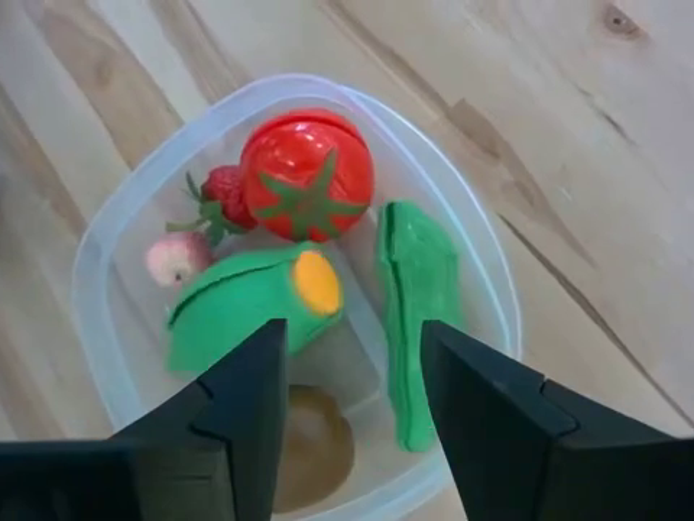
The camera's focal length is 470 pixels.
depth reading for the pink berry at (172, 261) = 8.3 inches.
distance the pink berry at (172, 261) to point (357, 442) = 4.6 inches.
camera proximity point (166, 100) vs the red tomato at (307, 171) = The red tomato at (307, 171).
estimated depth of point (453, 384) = 3.5 inches.
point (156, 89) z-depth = 10.2 inches.
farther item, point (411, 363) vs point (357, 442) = Point (357, 442).
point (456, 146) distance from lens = 8.3 inches.
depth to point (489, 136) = 8.1 inches.
